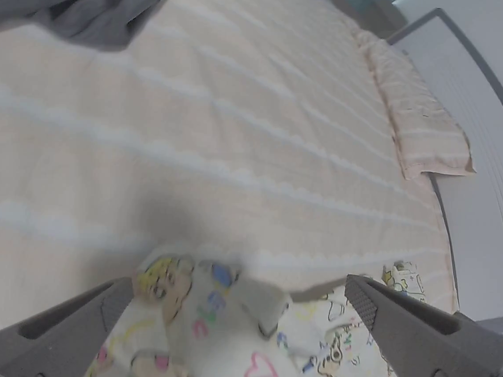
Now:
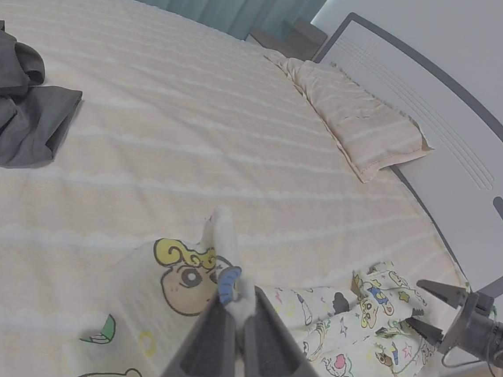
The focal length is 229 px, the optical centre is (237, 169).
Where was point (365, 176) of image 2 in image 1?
[408, 173]
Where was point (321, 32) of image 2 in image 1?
[401, 17]
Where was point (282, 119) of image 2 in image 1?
[351, 88]
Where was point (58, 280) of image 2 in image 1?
[106, 183]
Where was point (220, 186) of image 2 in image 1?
[291, 132]
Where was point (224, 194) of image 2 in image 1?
[294, 141]
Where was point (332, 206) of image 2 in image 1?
[378, 190]
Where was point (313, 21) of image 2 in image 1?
[396, 3]
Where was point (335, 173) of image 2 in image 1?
[386, 160]
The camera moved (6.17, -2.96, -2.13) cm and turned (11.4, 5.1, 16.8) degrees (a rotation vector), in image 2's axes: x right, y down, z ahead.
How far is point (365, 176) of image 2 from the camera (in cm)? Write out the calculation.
Match in image 1: (408, 173)
Lens distortion: too large to triangulate
Estimated depth ≈ 64.0 cm
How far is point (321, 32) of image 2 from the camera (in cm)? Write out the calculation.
Match in image 1: (401, 17)
Lens distortion: too large to triangulate
Estimated depth ≈ 128.5 cm
